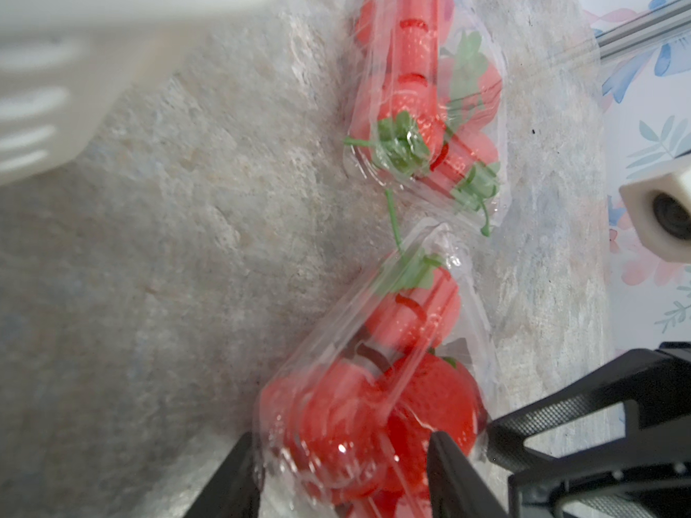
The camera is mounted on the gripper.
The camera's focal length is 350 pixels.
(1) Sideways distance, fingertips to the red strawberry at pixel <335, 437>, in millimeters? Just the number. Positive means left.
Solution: 3
